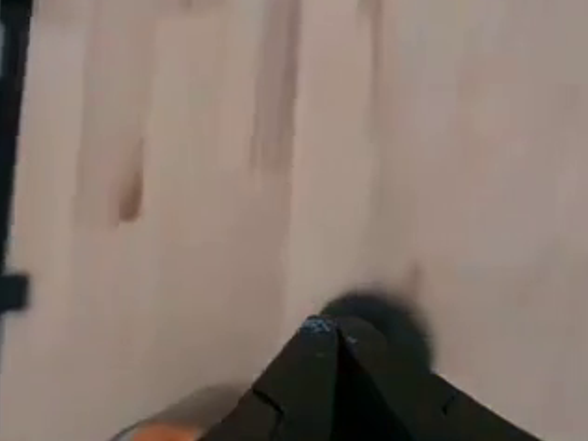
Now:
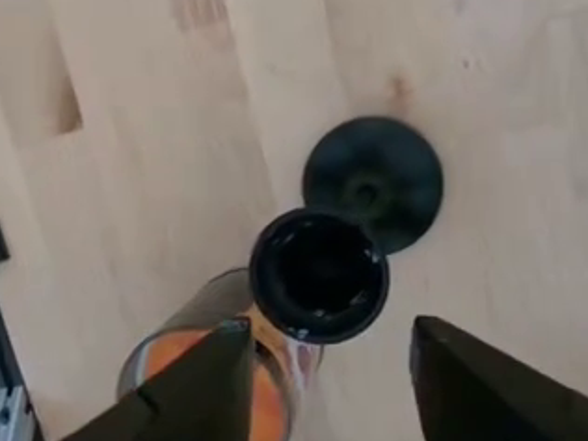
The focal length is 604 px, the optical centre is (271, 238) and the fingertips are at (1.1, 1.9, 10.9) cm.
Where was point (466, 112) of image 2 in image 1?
[466, 311]
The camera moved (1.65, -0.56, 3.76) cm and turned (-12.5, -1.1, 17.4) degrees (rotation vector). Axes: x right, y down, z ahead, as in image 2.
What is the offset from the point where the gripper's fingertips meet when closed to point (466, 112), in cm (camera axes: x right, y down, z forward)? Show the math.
Same point in image 1: (466, 311)
Lens distortion: small
Without the rotation = (466, 311) rotated by (12.5, 1.1, -17.4) degrees = (473, 116)
Parallax in x = 473 - 466 = 7 px, too small to triangulate
Depth: about 28.2 cm
Right of the camera = (x - centre x) * depth / focal length = (466 - 271) * 28.2 / 604 = 9.1 cm
Down from the camera = (y - centre y) * depth / focal length = (112 - 238) * 28.2 / 604 = -5.9 cm
Offset = (right, down, depth) - fingertips = (9.1, -5.9, 28.2) - (1.1, 1.9, 10.9) = (8.0, -7.8, 17.3) cm
Between the fingers? no
